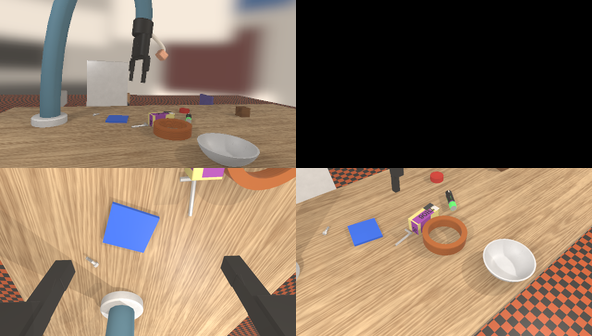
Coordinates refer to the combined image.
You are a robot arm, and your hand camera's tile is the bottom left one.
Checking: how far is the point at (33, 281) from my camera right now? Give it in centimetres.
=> About 30.2 centimetres.
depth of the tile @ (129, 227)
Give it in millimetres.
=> It's about 229 millimetres away.
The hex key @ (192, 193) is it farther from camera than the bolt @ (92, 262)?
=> No.
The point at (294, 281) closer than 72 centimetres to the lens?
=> No.
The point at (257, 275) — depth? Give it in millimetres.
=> Roughly 319 millimetres from the viewpoint.
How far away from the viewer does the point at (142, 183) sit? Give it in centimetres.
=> Estimated at 19.7 centimetres.
